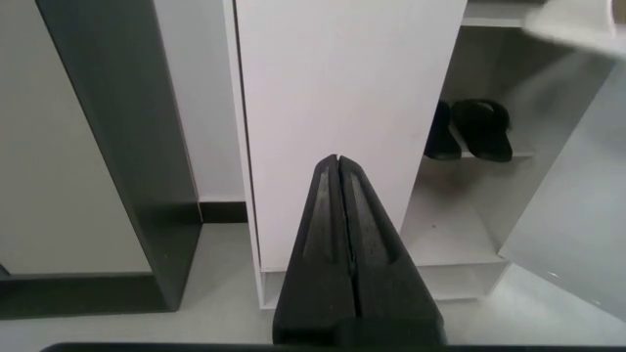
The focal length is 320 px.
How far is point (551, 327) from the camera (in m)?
0.773
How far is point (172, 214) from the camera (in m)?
0.695
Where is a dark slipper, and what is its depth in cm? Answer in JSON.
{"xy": [481, 121], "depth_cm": 62.6}
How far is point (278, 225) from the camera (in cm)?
56.7
